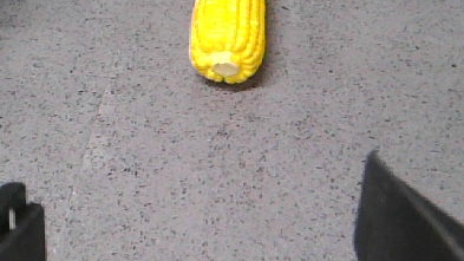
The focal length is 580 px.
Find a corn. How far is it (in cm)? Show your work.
Position in the image: (227, 47)
Edge pixels: (195, 1), (265, 1)
Size in pixels = 265 − 195 = 70 px
Real size ≈ 4.9 cm
Distance from the camera = focal length × real size / size in pixels = 580 × 4.9 / 70 = 40.6 cm
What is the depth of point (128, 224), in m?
0.328
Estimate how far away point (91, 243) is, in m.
0.320
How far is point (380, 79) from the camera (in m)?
0.399
